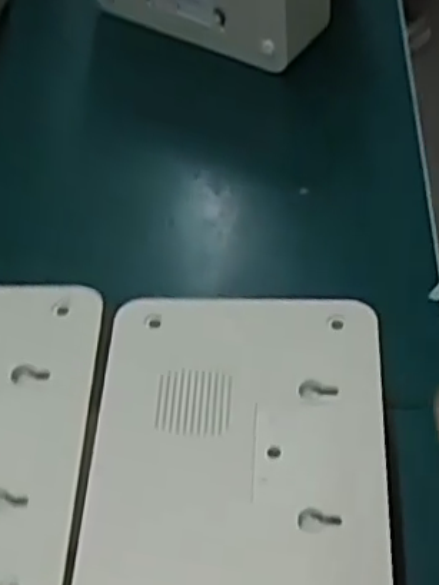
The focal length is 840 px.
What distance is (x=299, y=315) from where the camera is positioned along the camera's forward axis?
0.327 m

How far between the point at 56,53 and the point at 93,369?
29.7 cm

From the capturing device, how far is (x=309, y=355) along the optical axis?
1.039 ft

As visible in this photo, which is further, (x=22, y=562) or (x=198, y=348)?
(x=198, y=348)

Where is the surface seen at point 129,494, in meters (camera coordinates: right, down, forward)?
(-0.031, 0.069, 0.286)

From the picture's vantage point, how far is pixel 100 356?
1.053ft

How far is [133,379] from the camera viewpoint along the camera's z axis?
31.5 cm

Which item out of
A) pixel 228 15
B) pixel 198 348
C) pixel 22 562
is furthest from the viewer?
pixel 228 15

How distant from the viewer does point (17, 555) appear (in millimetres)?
273

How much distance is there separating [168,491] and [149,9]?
339 millimetres

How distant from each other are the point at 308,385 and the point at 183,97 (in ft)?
0.913

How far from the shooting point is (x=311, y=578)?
0.260 meters

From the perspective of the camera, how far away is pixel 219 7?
0.501 m

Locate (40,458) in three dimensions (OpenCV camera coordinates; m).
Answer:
(-0.062, 0.058, 0.295)

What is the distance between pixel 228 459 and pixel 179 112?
11.86 inches

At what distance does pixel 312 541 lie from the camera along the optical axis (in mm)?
268

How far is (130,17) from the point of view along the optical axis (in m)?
0.545

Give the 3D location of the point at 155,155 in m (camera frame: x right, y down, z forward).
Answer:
(-0.038, -0.082, 0.543)

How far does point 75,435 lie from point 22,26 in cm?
33.8

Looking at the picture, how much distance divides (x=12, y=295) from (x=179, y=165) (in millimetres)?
217

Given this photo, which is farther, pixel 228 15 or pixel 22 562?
pixel 228 15

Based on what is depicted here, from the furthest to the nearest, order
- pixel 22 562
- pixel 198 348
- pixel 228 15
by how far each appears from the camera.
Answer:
pixel 228 15 > pixel 198 348 > pixel 22 562
